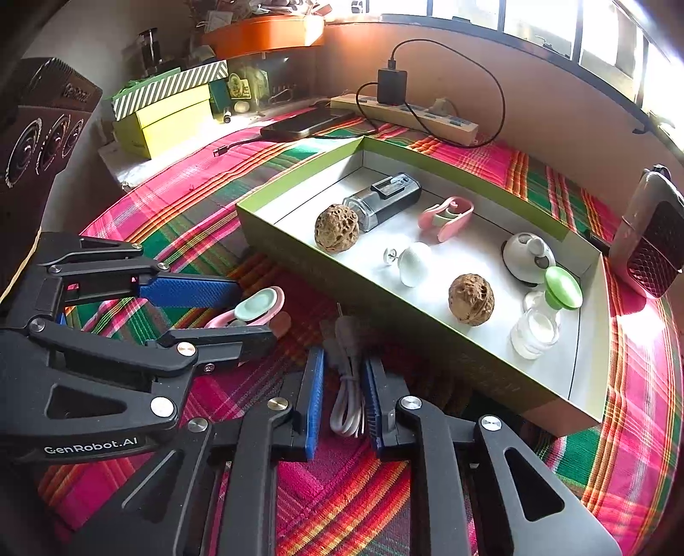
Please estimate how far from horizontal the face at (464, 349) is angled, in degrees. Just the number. 88
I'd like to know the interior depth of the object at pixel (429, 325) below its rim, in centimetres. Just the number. 3
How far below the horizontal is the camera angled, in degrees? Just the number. 51
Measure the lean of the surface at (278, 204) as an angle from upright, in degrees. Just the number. 1
